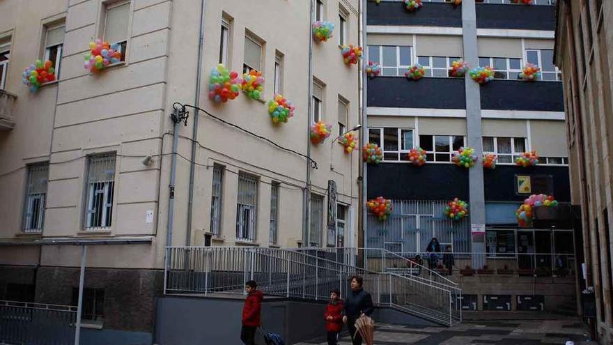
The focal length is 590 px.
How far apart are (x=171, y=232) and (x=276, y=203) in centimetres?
500

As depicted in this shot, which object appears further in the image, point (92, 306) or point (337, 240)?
point (337, 240)

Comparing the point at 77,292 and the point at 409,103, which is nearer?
the point at 77,292

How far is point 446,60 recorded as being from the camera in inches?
1117

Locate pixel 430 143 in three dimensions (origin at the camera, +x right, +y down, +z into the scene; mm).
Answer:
(5845, -1343, 27594)

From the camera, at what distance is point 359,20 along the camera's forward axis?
24.8 metres

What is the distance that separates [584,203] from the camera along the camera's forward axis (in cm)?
1630

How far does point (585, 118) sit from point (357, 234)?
10.1m

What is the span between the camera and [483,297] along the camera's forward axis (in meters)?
22.5

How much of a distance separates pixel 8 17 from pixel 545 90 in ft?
73.8

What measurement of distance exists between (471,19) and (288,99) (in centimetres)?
1413

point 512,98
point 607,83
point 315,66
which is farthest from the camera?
point 512,98

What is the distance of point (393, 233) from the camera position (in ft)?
87.0

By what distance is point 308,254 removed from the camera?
14773 millimetres

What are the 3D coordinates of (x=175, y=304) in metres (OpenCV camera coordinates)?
(-2.79, 2.83, 12.53)

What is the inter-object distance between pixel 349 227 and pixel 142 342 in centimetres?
1133

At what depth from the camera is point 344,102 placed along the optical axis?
23312mm

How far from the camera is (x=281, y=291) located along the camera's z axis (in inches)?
529

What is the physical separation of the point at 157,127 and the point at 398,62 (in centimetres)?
1744

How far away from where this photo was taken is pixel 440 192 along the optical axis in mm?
26719

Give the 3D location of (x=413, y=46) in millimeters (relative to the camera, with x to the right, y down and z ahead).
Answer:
(5175, -6102, 28406)

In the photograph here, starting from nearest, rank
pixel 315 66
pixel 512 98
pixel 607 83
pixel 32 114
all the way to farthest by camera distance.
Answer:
pixel 607 83
pixel 32 114
pixel 315 66
pixel 512 98

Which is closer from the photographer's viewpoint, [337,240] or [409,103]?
[337,240]
